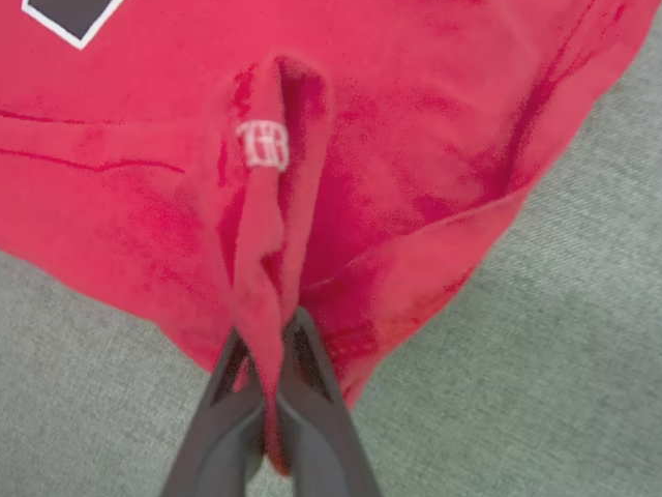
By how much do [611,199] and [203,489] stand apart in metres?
0.13

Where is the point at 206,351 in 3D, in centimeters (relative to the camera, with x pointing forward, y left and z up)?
(14.6, 3.7, -3.0)

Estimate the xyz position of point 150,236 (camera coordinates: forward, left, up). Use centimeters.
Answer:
(14.5, 5.3, 0.4)

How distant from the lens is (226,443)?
0.07 metres

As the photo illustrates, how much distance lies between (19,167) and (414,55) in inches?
4.80

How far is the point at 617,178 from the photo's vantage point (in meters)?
0.15

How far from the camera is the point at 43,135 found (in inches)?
5.87

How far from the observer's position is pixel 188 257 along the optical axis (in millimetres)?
144

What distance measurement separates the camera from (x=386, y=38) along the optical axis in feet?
0.48

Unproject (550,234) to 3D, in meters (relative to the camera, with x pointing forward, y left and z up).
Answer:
(0.146, -0.058, 0.004)

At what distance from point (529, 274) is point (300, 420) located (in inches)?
3.63

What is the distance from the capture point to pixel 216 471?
65mm

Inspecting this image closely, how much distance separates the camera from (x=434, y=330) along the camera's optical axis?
146 millimetres

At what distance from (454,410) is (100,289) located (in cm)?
10.9

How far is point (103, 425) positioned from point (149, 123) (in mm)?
97

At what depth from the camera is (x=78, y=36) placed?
0.506 ft

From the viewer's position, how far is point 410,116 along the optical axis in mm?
144
